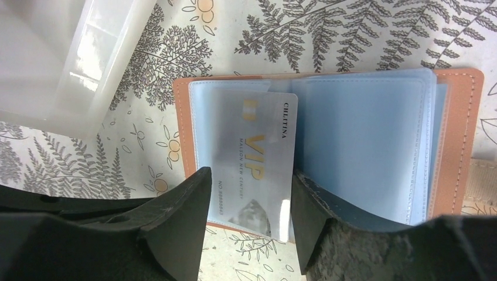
the credit card at pixel (255, 152) distance from fingertips: 0.6 inches
